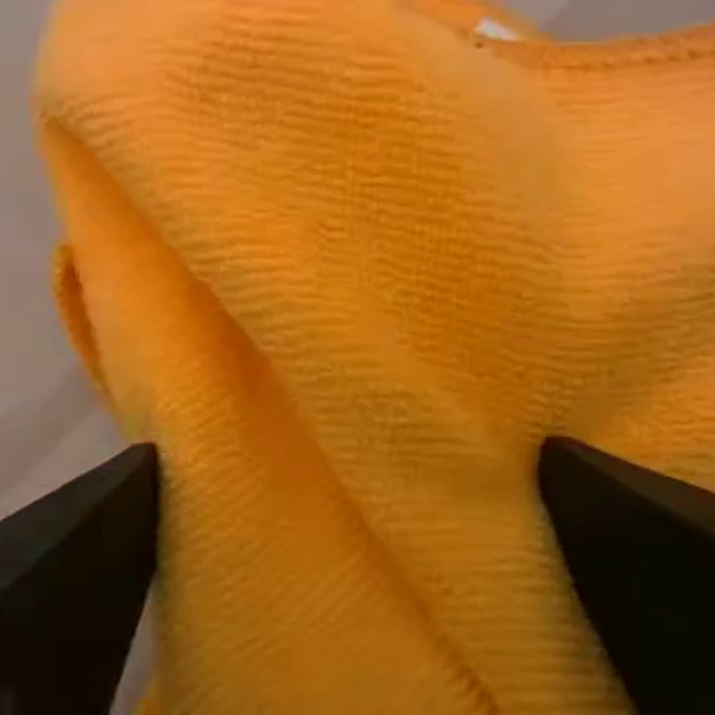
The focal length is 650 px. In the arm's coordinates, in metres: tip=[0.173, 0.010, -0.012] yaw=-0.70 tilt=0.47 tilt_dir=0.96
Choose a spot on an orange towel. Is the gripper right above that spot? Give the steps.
Orange towel: at (304, 557)
Spot straight below the gripper: (347, 476)
Error right in the picture ≈ -0.007 m
Error up in the picture ≈ -0.014 m
Picture right, in the arm's axes = (cos(yaw), sin(yaw)) = (cos(-0.70), sin(-0.70)) = (0.765, -0.644)
Picture up, in the arm's axes = (-sin(yaw), cos(yaw)) = (0.644, 0.765)
Move = error right × picture right + error up × picture up = -0.007 × (0.765, -0.644) + (-0.014) × (0.644, 0.765) = (-0.014, -0.006) m
New position = tip + move = (0.173, 0.010) + (-0.014, -0.006) = (0.159, 0.004) m
Distance to move = √((-0.014)² + (-0.006)²) = 0.015 m
Lined up (within 0.02 m)? 0.015 < 0.02, so yes
